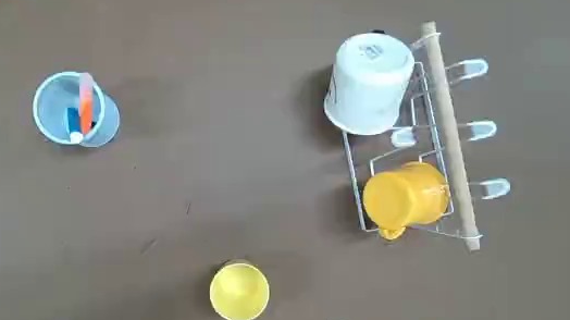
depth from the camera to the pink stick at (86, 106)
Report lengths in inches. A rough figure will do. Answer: Looks like 21 in.
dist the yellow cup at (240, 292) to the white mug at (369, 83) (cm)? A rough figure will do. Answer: Best guess: 32 cm.
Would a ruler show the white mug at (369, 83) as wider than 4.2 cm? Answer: yes
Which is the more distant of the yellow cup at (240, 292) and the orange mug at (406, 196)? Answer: The yellow cup lies farther out.
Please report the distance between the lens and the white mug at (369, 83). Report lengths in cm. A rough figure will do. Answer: Roughly 46 cm from the viewpoint.
